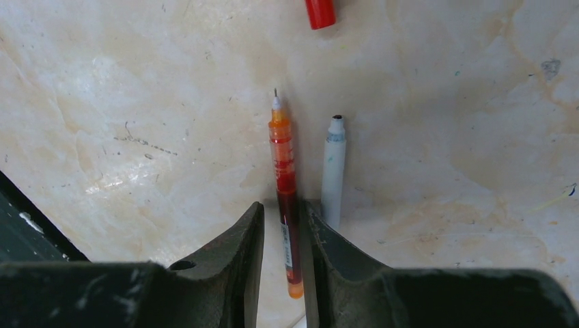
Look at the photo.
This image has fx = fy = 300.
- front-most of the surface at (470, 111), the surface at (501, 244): surface at (470, 111)
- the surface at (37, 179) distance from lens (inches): 6.5
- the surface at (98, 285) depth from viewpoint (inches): 1.3
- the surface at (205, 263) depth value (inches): 2.9
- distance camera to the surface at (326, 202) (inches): 5.5
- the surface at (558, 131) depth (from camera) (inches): 4.5
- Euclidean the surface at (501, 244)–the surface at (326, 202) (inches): 3.6
